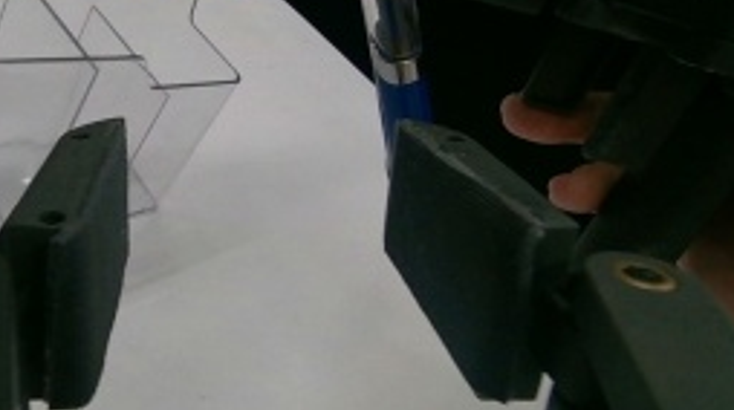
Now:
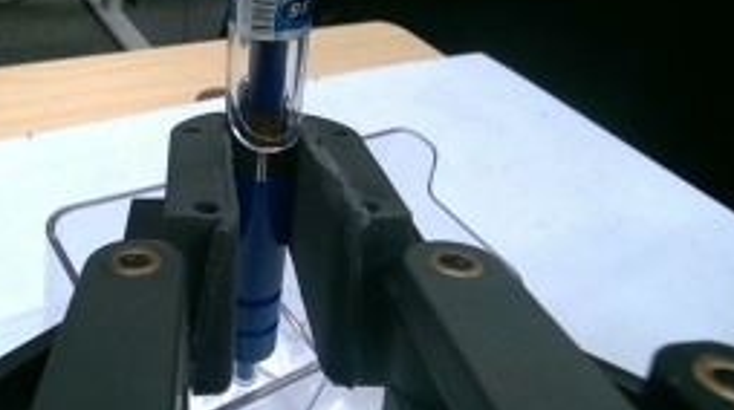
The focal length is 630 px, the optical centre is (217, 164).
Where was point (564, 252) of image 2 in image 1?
[298, 128]
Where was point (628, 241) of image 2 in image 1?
[345, 131]
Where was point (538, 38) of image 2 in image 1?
[329, 6]
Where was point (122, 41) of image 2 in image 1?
out of view
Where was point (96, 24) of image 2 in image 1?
out of view
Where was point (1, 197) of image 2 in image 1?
out of view
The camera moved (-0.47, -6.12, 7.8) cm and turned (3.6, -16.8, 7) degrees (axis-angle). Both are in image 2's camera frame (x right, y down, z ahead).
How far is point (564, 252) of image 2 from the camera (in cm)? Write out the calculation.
Same point in image 1: (298, 128)
Lens distortion: small
With the camera's turn undone = (298, 128) rotated by (-3.6, 16.8, -7) degrees = (495, 144)
Parallax in y = 144 - 252 = -108 px
Pixels from centre = 144 - 164 = -20 px
Depth = (focal length * move down - pixels from centre * move ahead) / parallax = (630 * (-6.12) - (-20) * 7.8) / (-108) = (-3855.6 - (-156)) / (-108) = -3699.6 / (-108) = 34.3 cm
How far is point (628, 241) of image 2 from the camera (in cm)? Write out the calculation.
Same point in image 1: (345, 131)
Lens distortion: small
With the camera's turn undone = (345, 131) rotated by (-3.6, 16.8, -7) degrees = (552, 140)
Parallax in y = 140 - 241 = -101 px
Pixels from centre = 140 - 164 = -24 px
Depth = (focal length * move down - pixels from centre * move ahead) / parallax = (630 * (-6.12) - (-24) * 7.8) / (-101) = (-3855.6 - (-187.2)) / (-101) = -3668.4 / (-101) = 36.3 cm
